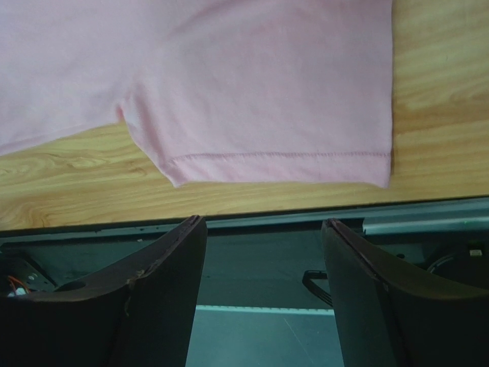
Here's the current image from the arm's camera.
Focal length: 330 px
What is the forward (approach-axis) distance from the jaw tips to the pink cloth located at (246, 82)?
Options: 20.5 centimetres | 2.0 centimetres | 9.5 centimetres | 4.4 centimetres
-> 9.5 centimetres
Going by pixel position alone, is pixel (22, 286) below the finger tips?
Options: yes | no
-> yes
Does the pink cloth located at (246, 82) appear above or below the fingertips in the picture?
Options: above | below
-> above
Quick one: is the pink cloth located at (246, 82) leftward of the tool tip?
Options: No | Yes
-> Yes
